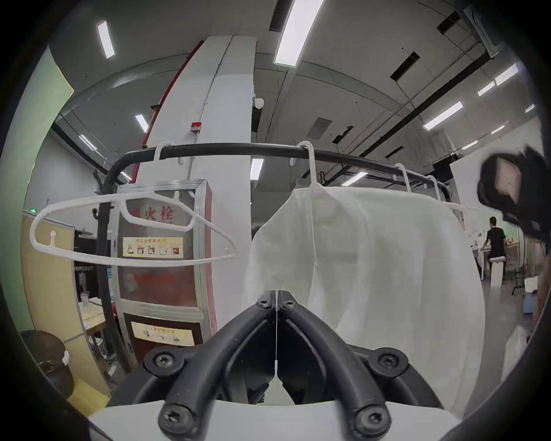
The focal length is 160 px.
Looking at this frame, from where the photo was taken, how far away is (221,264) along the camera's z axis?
1062 mm

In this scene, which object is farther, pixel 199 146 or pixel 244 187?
pixel 244 187

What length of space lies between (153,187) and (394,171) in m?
1.205

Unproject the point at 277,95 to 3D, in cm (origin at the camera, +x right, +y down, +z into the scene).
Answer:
(3.6, -278.9, 292.0)

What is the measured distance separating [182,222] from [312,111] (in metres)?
4.530

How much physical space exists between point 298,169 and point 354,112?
2.781 m

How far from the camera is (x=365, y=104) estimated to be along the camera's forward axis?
10.655ft

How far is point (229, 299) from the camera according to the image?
102.2 cm

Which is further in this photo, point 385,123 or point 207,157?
point 385,123

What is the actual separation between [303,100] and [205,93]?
10.063 feet

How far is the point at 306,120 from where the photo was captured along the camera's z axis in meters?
4.186

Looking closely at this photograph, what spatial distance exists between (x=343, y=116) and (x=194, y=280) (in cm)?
523.1

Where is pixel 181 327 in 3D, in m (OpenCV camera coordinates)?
(-0.560, 0.629, 0.727)

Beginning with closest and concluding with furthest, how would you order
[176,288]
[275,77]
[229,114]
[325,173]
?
[176,288]
[229,114]
[275,77]
[325,173]

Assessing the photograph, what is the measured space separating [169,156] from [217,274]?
971 millimetres

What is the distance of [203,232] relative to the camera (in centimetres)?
87.5

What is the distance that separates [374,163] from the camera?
0.990ft

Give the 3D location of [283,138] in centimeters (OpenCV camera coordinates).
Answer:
(24.0, -269.8, 487.8)

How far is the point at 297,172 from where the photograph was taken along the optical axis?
18.901 ft

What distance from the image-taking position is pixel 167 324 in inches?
27.88

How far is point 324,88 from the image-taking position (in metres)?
2.967

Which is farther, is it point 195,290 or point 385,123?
point 385,123

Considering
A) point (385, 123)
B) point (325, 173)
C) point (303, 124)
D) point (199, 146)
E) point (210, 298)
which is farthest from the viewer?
point (325, 173)
